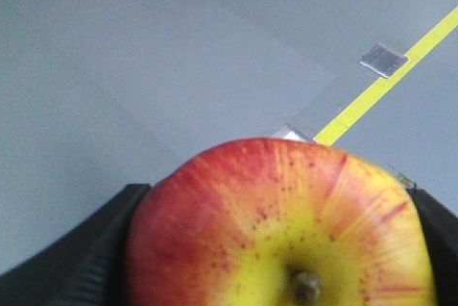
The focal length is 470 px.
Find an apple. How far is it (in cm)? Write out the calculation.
Location: (274, 242)
Edges: (127, 242), (424, 242)
Apparent size = 424 - 127 = 297 px
True size: about 6.2 cm
Depth = focal length * true size / apparent size = 470 * 6.2 / 297 = 9.8 cm
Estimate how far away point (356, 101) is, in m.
1.44
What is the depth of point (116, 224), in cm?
9.8
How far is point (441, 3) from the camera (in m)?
1.69
